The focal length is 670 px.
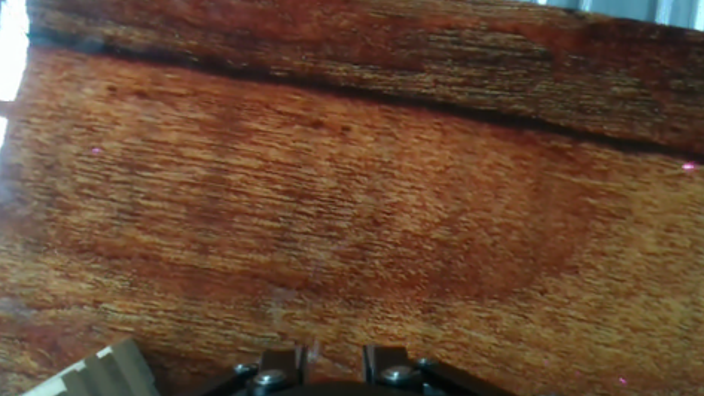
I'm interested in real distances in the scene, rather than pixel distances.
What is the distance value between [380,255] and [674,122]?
16.1 centimetres

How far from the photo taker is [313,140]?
33.7cm

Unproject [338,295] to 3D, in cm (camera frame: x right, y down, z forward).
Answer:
(-0.7, 4.8, 33.5)

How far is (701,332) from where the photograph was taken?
0.33 meters

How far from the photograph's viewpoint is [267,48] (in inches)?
13.32

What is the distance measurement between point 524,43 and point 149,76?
0.19 meters

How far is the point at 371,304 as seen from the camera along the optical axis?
33.4 cm

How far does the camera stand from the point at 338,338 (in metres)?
0.33

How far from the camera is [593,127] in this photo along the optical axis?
13.24 inches

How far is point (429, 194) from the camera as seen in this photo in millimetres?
336

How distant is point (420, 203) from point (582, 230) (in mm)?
81

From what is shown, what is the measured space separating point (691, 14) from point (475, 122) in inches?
4.84

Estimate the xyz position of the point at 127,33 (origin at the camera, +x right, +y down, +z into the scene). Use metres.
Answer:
(-0.114, -0.083, 0.338)

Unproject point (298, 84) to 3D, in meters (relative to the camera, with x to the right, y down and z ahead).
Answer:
(-0.027, -0.058, 0.338)

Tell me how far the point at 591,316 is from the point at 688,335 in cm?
4.7

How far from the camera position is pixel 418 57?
1.109 feet

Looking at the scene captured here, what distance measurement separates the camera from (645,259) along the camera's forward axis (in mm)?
334

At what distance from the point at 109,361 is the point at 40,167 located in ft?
0.35
